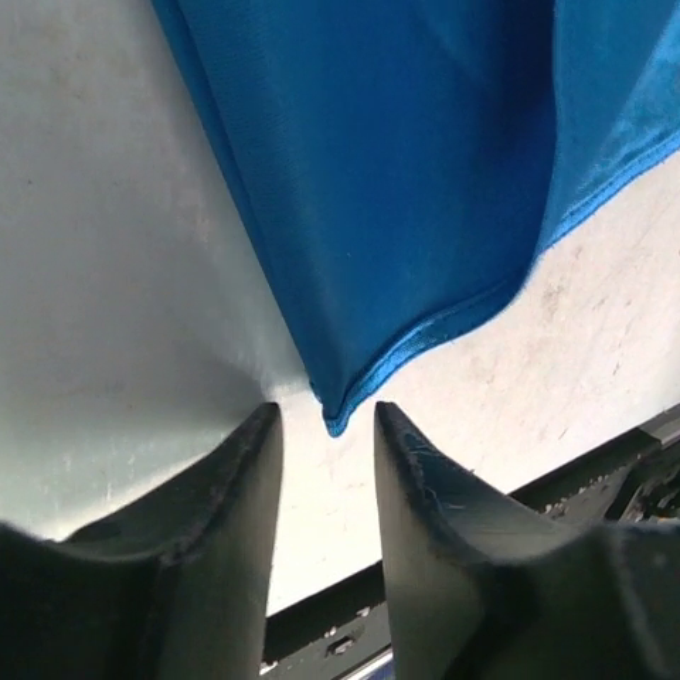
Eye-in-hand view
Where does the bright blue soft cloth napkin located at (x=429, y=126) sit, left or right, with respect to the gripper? Right, I think.
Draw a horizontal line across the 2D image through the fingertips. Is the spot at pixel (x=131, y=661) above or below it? The spot at pixel (x=131, y=661) appears below the fingertips in the 2D image.
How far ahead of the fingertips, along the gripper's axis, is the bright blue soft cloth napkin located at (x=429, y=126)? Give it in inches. The bright blue soft cloth napkin located at (x=429, y=126) is 1.5 in ahead.
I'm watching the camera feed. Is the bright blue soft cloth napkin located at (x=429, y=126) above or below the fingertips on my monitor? The bright blue soft cloth napkin located at (x=429, y=126) appears above the fingertips in the photo.
